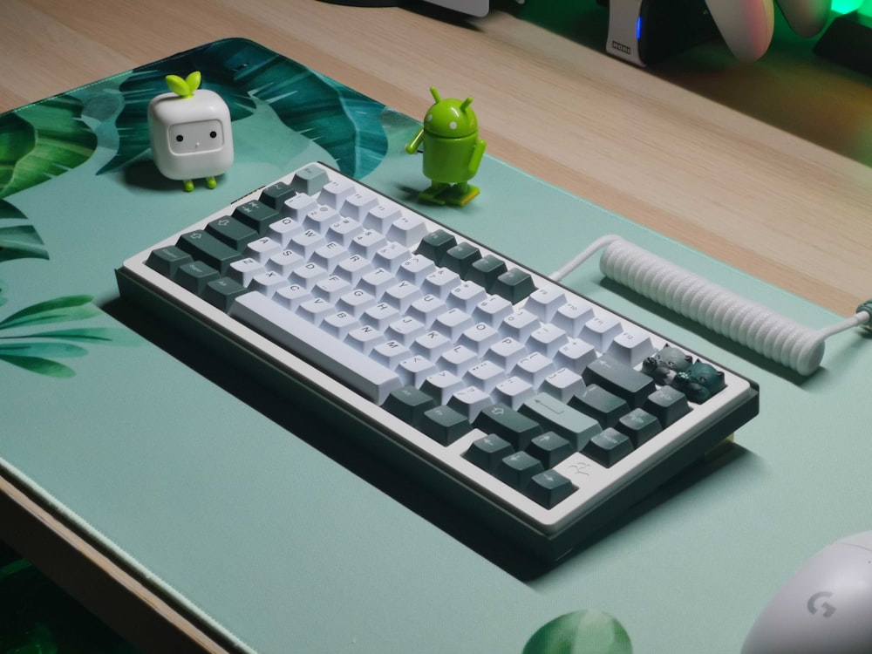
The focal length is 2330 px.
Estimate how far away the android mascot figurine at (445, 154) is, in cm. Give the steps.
Endpoints: (435, 87), (435, 204)
Actual size ≈ 7.1 cm
Size in the image = 204 − 87 = 117 px
Distance = focal length × actual size / size in the image = 2330 × 7.1 / 117 = 141.4 cm
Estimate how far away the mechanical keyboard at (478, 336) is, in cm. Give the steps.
Endpoints: (179, 231), (668, 478)
Actual size ≈ 29.6 cm
Size in the image = √((668 − 179)² + (478 − 231)²) = 548 px
Distance = focal length × actual size / size in the image = 2330 × 29.6 / 548 = 125.9 cm
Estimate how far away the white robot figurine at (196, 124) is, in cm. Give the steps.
Endpoints: (191, 72), (191, 191)
Actual size ≈ 7.3 cm
Size in the image = 191 − 72 = 119 px
Distance = focal length × actual size / size in the image = 2330 × 7.3 / 119 = 142.9 cm
